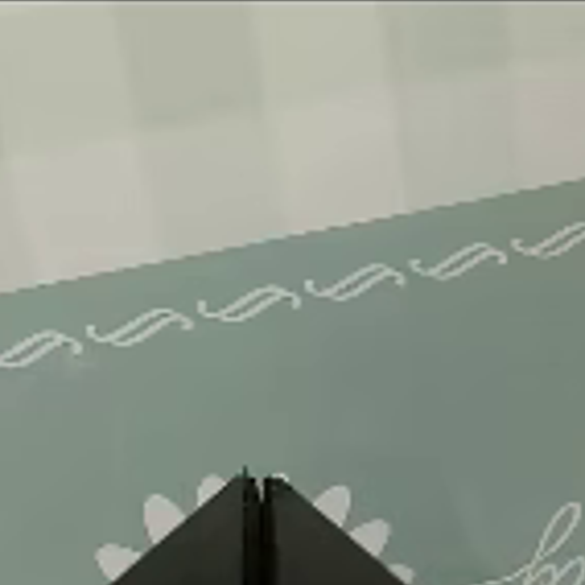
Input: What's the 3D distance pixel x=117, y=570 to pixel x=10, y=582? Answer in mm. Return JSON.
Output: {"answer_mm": 34}
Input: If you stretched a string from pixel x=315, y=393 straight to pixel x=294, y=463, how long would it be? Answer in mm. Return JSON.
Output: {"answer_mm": 24}
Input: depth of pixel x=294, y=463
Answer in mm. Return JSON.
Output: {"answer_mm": 319}
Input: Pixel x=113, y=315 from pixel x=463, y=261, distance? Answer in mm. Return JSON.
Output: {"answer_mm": 112}
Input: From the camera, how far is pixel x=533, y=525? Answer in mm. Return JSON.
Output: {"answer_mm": 338}
